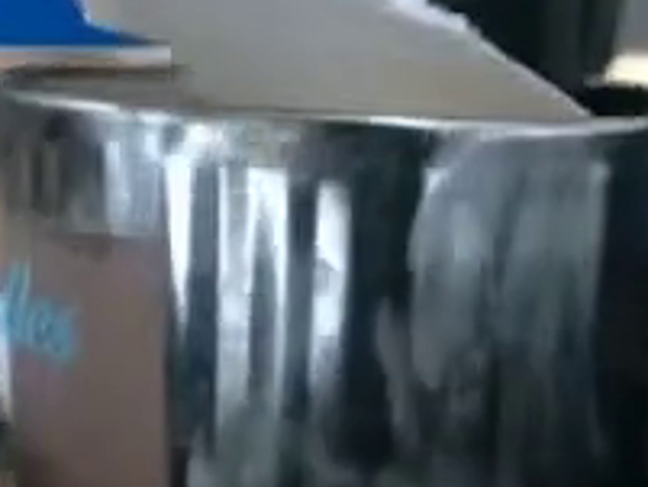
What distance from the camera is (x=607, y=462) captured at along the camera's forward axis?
0.288 feet

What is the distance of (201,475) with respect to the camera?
8.3cm

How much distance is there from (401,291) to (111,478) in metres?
0.030

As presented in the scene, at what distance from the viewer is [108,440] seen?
3.37 inches

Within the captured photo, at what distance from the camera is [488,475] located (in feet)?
0.271

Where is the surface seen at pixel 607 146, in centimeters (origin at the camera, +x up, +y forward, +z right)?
(0.7, 7.9, 2.1)

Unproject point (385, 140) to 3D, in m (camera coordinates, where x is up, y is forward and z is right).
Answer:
(0.007, 0.075, 0.004)

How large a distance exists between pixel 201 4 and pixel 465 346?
0.037 meters

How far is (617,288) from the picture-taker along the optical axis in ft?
0.274

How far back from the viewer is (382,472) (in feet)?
0.266

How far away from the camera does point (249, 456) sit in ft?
0.267

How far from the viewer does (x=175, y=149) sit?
77mm

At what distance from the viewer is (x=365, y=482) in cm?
8.1

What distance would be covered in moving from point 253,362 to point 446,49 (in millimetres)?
30

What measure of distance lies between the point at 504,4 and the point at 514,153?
56 millimetres

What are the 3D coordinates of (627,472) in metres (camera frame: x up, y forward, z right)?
(-0.019, 0.090, 0.025)

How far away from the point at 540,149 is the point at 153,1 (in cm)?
3.7
